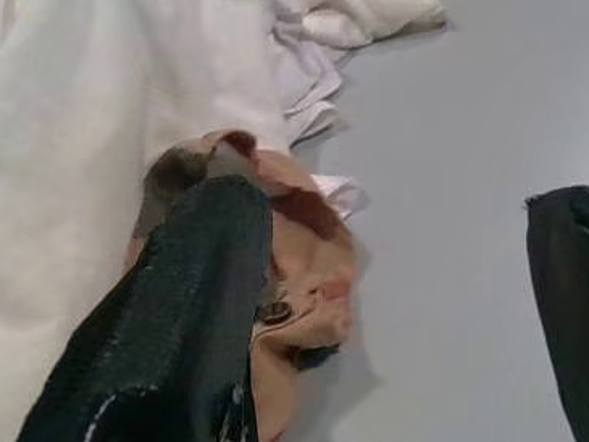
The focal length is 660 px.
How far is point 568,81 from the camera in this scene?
324mm

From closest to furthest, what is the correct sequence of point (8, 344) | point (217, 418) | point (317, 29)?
point (217, 418), point (8, 344), point (317, 29)

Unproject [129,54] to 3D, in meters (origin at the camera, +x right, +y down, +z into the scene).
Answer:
(-0.074, -0.075, 0.295)

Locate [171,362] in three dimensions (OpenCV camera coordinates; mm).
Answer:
(-11, 13, 63)

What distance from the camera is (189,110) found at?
0.310 m

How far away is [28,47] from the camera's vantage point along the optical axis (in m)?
0.272

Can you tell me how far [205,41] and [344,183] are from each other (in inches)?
4.02

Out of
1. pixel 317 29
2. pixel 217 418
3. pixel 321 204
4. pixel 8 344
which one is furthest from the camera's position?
pixel 317 29

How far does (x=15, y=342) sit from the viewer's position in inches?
8.89

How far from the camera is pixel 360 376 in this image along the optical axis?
229 millimetres

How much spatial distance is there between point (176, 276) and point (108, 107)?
0.743 feet

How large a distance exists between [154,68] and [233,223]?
0.237m

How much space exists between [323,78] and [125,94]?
13.2cm

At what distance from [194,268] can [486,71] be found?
0.314m

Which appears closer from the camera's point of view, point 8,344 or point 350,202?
point 8,344

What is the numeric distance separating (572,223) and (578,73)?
281mm

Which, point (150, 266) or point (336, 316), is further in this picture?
point (336, 316)

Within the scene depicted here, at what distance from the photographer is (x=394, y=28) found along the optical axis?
0.405 metres

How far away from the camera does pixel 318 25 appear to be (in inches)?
15.67

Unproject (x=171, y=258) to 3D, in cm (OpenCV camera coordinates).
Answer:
(-1.4, 0.4, 7.5)

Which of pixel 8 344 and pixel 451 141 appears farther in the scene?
pixel 451 141

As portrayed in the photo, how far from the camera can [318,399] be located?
0.744 feet

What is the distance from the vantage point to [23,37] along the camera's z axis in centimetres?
27.3
